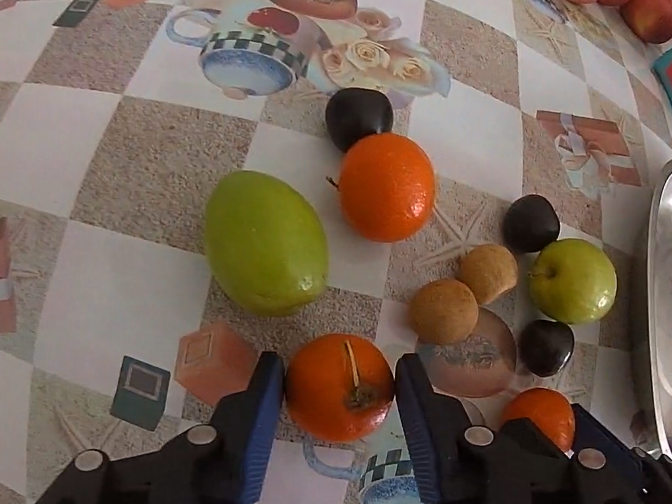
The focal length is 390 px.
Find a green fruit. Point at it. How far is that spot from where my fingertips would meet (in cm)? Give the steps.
Where the fingertips would meet: at (334, 361), depth ≈ 13.1 cm
Green fruit: at (264, 236), depth ≈ 11.2 cm
Ahead = object depth − fingertip depth = 11.2 − 13.1 = -1.9 cm
Right of the fingertips ≈ -2.1 cm
Down from the fingertips ≈ -4.2 cm
Distance = √(ahead² + right² + down²) = √((-1.9)² + (-2.1)² + (-4.2)²) = 5.1 cm
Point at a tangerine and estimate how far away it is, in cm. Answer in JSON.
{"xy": [340, 381], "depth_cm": 11.1}
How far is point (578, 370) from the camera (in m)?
0.168
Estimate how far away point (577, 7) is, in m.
0.244
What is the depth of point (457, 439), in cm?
7.8
